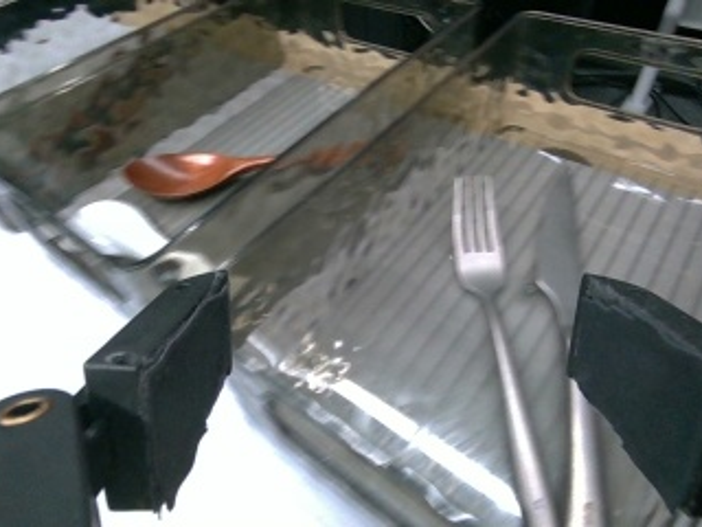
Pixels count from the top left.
For this image, determine the depth of point column 75, row 132.
The depth is 11.6 inches.
Need depth of point column 363, row 211 from the camera.
Its depth is about 8.8 inches.
Could you check which is nearer to the camera, point column 233, row 29 or point column 569, row 40?
Point column 569, row 40 is closer to the camera.
Is point column 485, row 497 more remote from the camera than point column 174, row 440? Reply YES or NO.
YES
What distance is point column 180, row 222 from the camera at?
I'd estimate 11.4 inches.
